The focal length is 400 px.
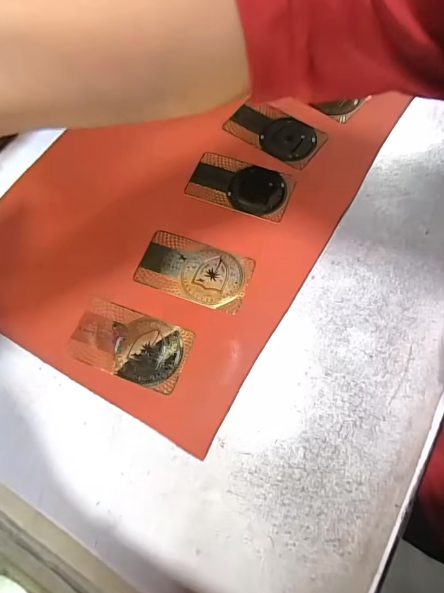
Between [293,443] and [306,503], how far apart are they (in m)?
0.036

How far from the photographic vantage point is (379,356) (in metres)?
0.288

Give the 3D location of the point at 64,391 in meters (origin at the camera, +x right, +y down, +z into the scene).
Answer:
(-0.113, 0.068, 0.289)

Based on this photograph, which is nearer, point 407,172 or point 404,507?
point 404,507

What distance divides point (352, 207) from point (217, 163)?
0.122 metres

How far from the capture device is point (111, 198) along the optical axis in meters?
0.330

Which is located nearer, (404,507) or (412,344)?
(404,507)

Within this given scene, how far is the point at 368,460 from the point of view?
0.262m

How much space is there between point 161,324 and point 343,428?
0.147m

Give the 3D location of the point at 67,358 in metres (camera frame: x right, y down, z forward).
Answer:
(-0.113, 0.045, 0.292)

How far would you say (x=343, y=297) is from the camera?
0.307 m

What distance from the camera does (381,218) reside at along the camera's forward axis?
0.331m

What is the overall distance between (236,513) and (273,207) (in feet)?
0.749

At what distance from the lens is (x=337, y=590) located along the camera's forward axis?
23.4 centimetres

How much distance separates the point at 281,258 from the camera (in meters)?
0.318

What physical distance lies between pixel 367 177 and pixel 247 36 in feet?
0.644

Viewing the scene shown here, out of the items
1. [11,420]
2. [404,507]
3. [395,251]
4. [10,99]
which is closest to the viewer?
[10,99]

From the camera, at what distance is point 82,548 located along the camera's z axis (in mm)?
250

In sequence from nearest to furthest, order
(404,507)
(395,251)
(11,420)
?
(404,507) → (11,420) → (395,251)

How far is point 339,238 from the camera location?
0.325 m

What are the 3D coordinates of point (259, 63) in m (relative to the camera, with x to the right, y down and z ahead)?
(0.019, -0.116, 0.200)

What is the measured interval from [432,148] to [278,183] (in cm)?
14.4

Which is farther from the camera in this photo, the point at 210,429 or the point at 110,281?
the point at 110,281
